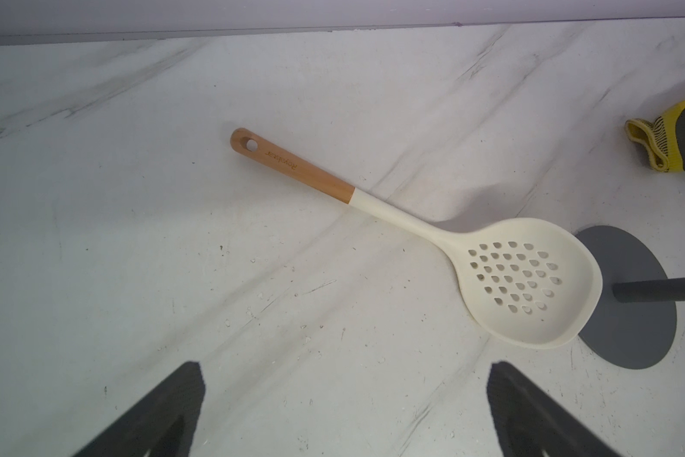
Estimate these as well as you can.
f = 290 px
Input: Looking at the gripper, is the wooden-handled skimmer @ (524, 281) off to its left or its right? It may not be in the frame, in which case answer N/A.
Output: Right
